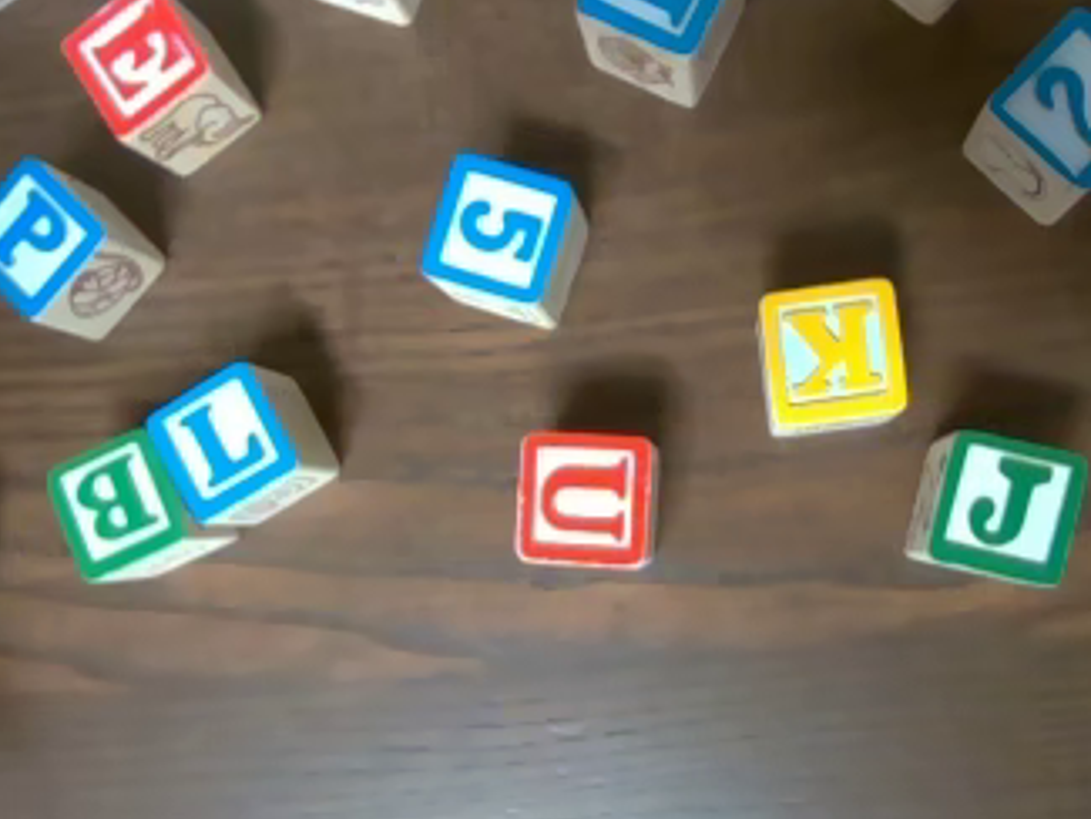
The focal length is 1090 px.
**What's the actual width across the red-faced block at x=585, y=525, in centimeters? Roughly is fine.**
3 centimeters

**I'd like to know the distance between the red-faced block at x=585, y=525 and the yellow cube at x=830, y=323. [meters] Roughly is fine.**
0.07 meters

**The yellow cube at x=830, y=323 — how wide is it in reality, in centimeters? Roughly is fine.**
3 centimeters

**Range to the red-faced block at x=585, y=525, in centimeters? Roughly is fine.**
25 centimeters

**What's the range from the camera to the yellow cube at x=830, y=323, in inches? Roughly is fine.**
10 inches

